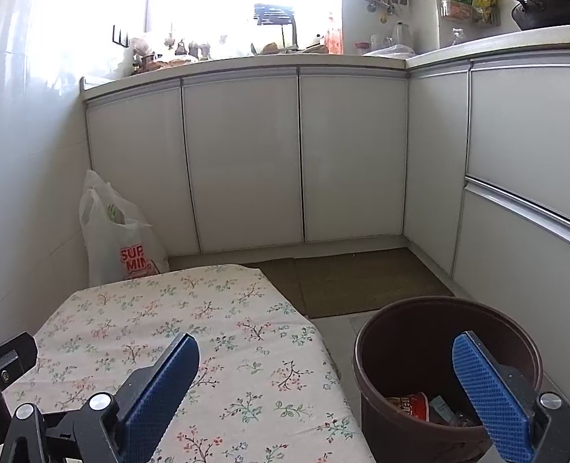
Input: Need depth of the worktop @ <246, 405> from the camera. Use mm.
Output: 328 millimetres.
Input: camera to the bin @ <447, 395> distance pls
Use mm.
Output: 465 millimetres.
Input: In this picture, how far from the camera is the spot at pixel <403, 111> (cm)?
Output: 103.5 centimetres.
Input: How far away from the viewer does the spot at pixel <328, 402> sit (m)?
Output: 0.323 metres.
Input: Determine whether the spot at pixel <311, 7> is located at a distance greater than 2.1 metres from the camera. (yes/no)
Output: No.
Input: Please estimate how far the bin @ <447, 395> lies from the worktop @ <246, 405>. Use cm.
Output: 38.5 centimetres.
